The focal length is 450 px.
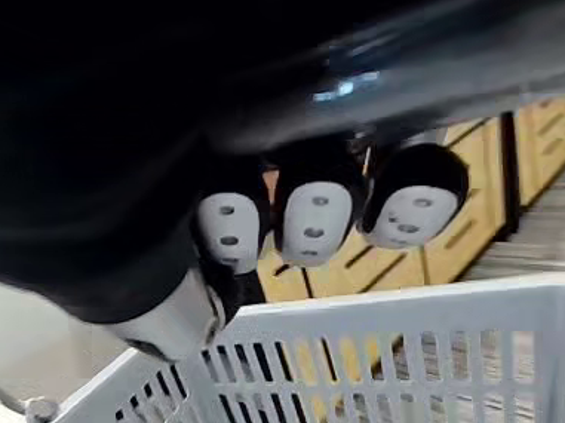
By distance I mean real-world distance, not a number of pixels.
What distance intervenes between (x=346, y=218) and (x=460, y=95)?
0.038 metres

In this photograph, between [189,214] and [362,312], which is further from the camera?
[362,312]

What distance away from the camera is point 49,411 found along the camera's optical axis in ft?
0.712

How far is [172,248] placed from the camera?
7.3 cm

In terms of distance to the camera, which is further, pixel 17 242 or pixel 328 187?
pixel 328 187

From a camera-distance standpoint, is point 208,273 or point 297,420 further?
point 297,420

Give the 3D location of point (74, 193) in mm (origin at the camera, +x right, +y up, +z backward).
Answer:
(-27, 2, -56)

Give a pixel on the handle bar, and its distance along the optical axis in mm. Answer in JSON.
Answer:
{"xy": [470, 31], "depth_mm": 57}

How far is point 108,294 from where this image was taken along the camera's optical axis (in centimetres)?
6.9

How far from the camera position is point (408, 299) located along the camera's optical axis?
0.261 meters

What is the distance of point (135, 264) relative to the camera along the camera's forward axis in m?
0.067

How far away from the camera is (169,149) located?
63 mm

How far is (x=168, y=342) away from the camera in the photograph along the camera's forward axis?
0.090 metres

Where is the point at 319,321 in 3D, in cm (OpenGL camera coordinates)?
(2.3, -7.0, -28.3)

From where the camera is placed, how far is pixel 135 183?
0.200 feet

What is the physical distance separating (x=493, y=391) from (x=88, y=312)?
25.5 cm

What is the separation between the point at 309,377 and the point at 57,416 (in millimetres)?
160

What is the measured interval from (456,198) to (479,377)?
0.682 feet
